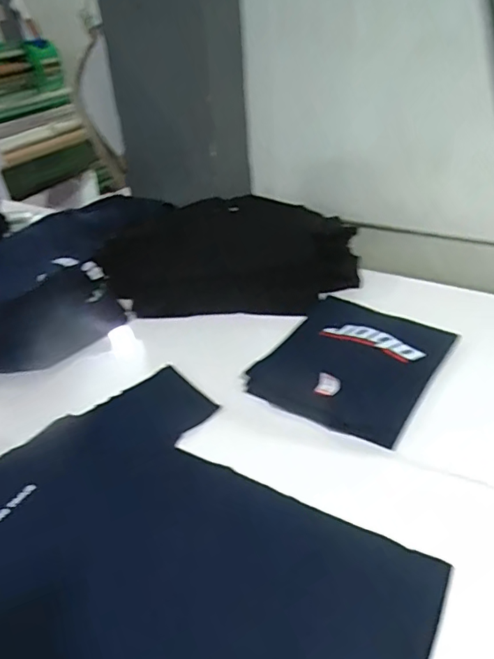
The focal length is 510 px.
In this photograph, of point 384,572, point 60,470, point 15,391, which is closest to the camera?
point 384,572

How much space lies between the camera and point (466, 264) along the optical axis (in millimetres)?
1299

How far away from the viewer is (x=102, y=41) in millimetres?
1183

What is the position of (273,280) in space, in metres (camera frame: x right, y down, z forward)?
(0.067, -0.120, 1.272)

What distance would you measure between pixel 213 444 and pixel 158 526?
0.505ft

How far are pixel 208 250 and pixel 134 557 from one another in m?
0.73

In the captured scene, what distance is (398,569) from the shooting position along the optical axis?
2.124ft

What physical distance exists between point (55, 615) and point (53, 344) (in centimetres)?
70.5

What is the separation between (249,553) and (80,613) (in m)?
0.24

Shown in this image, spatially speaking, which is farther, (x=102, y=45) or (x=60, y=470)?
(x=102, y=45)

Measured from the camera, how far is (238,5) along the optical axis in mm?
1245

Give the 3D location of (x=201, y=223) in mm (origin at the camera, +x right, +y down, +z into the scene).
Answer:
(-111, -261, 1268)

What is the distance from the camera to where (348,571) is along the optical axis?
665mm

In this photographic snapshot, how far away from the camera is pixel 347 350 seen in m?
0.98

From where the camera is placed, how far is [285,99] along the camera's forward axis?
1414mm

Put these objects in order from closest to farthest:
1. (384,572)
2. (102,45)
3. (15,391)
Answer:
(384,572), (15,391), (102,45)

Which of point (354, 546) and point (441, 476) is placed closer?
point (354, 546)

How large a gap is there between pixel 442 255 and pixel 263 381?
0.66 metres

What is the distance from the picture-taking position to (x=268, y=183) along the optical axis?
1.57 m

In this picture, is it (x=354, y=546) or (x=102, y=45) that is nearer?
(x=354, y=546)

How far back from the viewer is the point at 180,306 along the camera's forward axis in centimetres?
128.9

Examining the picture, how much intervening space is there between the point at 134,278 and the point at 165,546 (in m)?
0.68

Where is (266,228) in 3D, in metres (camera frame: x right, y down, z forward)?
(0.049, -0.246, 1.252)
